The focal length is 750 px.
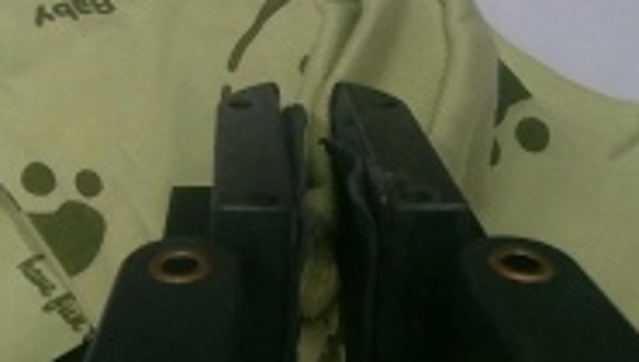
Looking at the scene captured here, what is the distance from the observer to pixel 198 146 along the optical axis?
178 mm

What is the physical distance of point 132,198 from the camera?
0.571 ft

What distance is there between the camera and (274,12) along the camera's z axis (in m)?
0.190

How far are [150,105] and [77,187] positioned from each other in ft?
0.089

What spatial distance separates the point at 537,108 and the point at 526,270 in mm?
121

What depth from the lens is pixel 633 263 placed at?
0.574ft

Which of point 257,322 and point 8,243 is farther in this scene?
point 8,243

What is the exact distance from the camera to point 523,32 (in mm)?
202

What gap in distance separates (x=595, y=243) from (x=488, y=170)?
28mm

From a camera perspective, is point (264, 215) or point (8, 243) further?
point (8, 243)

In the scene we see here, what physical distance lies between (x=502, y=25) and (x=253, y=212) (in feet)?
0.473

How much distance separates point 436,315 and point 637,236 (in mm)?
114

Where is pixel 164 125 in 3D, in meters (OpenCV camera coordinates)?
(-0.038, -0.014, 0.181)

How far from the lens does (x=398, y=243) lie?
77 millimetres

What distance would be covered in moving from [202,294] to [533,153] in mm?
131

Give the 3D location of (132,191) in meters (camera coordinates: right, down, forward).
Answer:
(-0.044, 0.002, 0.174)

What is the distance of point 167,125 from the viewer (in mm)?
181

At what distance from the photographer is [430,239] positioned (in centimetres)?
7.8

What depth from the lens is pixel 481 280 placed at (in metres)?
0.070

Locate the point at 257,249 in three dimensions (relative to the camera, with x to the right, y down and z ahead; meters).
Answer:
(-0.006, 0.007, 0.077)
